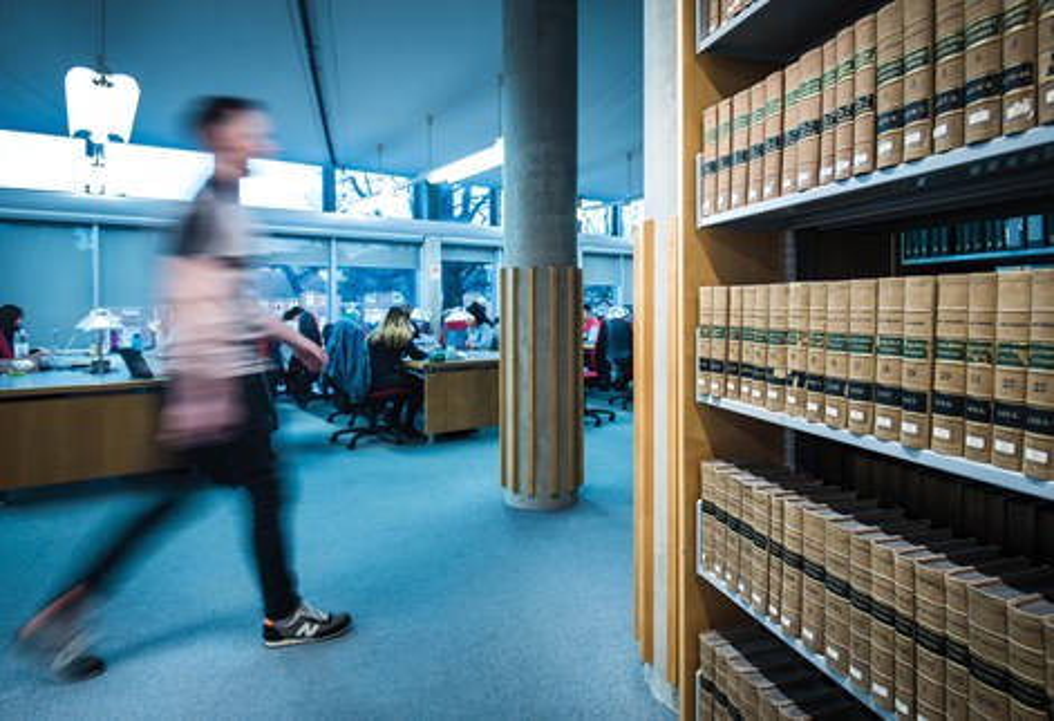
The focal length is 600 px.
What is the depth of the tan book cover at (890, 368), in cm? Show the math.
Edge pixels: (891, 277), (886, 439)
Physical size: about 28.2 cm
Size in the image = sqrt((891 - 886)^2 + (439 - 277)^2) = 162 px
Depth = focal length * physical size / size in the image = 600 * 28.2 / 162 = 104.4 cm
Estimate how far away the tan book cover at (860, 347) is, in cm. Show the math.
Edge pixels: (863, 279), (860, 434)
Physical size: about 28.1 cm
Size in the image = sqrt((863 - 860)^2 + (434 - 279)^2) = 155 px
Depth = focal length * physical size / size in the image = 600 * 28.1 / 155 = 108.8 cm
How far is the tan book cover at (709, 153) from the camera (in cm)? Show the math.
Edge pixels: (709, 107), (709, 215)
Physical size: about 27.2 cm
Size in the image = 215 - 107 = 108 px
Depth = focal length * physical size / size in the image = 600 * 27.2 / 108 = 151.1 cm
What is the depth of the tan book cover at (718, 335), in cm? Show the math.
Edge pixels: (721, 286), (717, 396)
Physical size: about 27.5 cm
Size in the image = sqrt((721 - 717)^2 + (396 - 286)^2) = 110 px
Depth = focal length * physical size / size in the image = 600 * 27.5 / 110 = 150.0 cm
